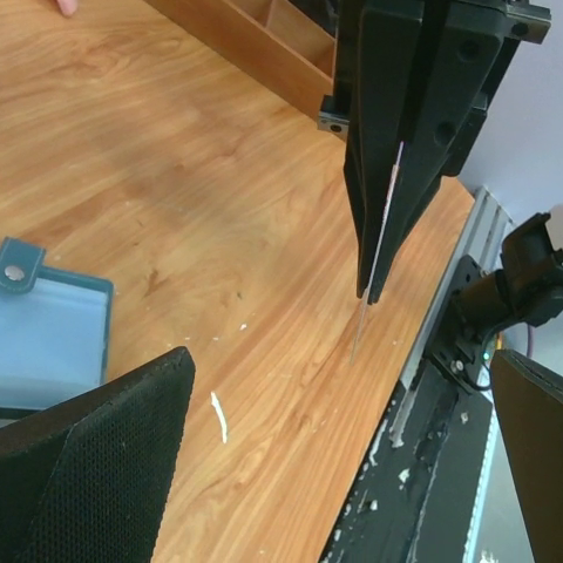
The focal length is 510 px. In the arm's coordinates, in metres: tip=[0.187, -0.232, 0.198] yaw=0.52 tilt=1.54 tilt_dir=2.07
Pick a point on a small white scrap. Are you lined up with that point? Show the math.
Small white scrap: at (216, 404)
Going straight down, the gripper lands at: (123, 489)
Gap right in the image ≈ 0.043 m
Gap up in the image ≈ 0.064 m
Image right, in the arm's axes = (cos(yaw), sin(yaw)) = (cos(0.52), sin(0.52)) = (0.868, 0.497)
Image up, in the arm's axes = (-sin(yaw), cos(yaw)) = (-0.497, 0.868)
Move = gap right × image right + gap up × image up = 0.043 × (0.868, 0.497) + 0.064 × (-0.497, 0.868) = (0.006, 0.077) m
New position = tip + move = (0.187, -0.232) + (0.006, 0.077) = (0.193, -0.155) m
Length of the move = √(0.006² + 0.077²) = 0.077 m
Lined up (within 0.02 m)? 0.077 ≥ 0.02, so no
